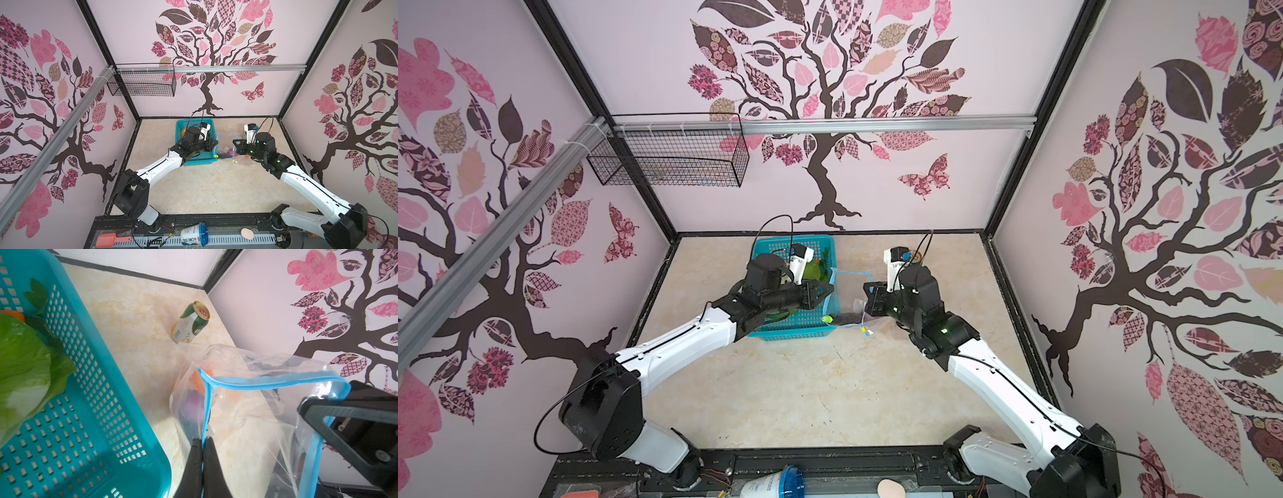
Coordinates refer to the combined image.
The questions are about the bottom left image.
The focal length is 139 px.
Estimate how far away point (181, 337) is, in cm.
38.7
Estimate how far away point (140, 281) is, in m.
0.42
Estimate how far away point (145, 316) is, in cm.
38.2
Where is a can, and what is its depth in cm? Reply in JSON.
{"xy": [191, 322], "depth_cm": 34.6}
